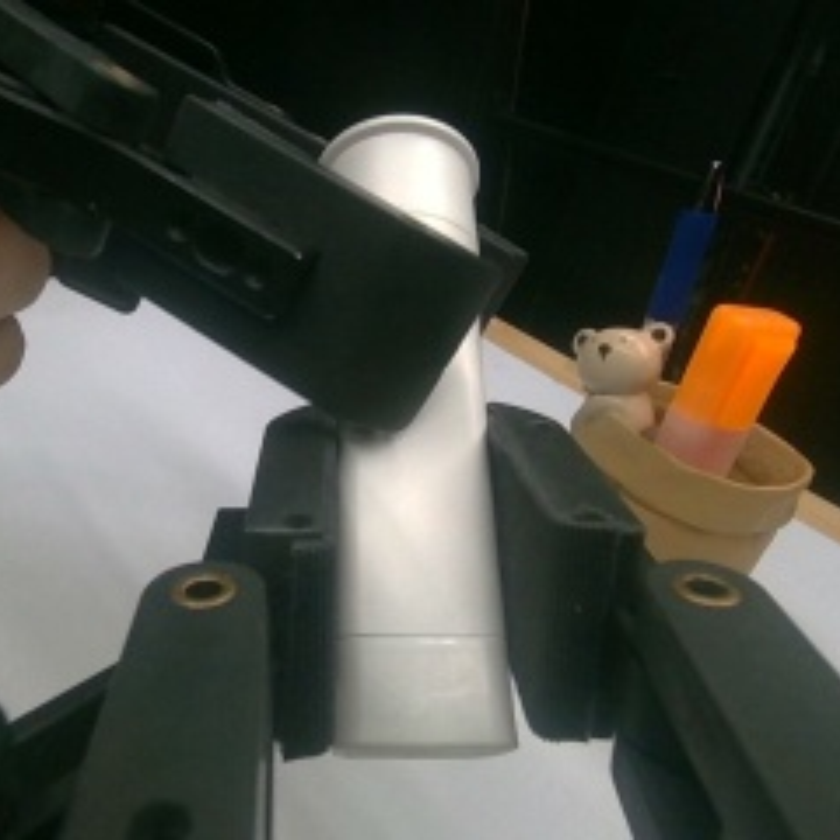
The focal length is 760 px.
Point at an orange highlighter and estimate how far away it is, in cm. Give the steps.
Pixel: (750, 337)
Edge pixels: (687, 463), (763, 310)
Size in pixels = √((763 - 687)² + (463 - 310)²) = 171 px
Real size ≈ 5.2 cm
Depth = focal length · real size / size in pixels = 760 · 5.2 / 171 = 23.1 cm
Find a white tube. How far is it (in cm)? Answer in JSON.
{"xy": [421, 628], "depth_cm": 7.7}
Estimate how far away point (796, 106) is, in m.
1.74
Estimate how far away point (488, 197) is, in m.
1.40
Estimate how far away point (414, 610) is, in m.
0.08
